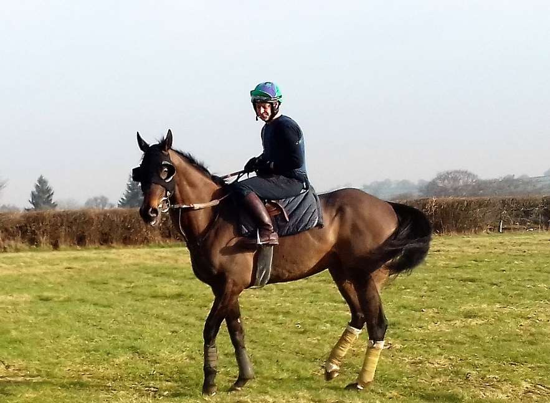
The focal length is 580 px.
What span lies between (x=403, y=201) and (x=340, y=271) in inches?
1058

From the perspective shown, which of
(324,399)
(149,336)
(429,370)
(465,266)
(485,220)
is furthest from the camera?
(485,220)

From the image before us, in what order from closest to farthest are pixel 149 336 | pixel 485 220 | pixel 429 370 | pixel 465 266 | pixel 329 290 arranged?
pixel 429 370, pixel 149 336, pixel 329 290, pixel 465 266, pixel 485 220

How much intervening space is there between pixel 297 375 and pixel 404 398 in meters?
1.37

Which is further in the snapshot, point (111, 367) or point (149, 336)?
point (149, 336)

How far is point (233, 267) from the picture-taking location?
5.64 m

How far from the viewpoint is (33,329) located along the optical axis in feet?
31.1

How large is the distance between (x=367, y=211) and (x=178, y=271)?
1178 cm

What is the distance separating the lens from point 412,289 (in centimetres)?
1316

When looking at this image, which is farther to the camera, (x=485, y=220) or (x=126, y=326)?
(x=485, y=220)

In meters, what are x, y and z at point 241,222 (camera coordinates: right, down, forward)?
(-0.33, 0.20, 5.73)

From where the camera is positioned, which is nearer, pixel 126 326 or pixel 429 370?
pixel 429 370

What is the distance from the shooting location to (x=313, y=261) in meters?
6.10

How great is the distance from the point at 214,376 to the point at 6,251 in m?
22.0

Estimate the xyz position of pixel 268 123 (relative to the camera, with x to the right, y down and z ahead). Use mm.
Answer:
(-64, -811, 6004)

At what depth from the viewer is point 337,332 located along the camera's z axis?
919 cm

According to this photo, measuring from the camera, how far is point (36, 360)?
767cm

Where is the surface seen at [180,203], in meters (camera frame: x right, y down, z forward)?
(-0.93, 0.02, 5.72)

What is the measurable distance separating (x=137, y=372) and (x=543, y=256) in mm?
14845

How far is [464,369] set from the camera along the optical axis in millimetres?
7066

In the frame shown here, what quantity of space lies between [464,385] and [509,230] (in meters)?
26.1

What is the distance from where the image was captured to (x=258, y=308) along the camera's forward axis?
11.5 m

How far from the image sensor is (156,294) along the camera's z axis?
13.4m
